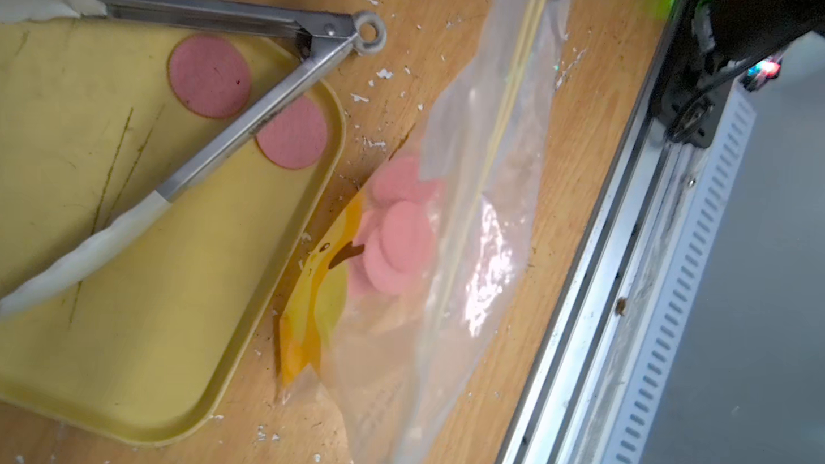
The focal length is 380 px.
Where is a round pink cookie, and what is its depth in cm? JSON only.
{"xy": [206, 68], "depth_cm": 22.0}
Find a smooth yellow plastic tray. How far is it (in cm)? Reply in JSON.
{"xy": [25, 127], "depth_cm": 19.4}
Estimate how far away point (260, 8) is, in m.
0.202
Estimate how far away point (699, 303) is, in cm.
35.0
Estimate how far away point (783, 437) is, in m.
0.388
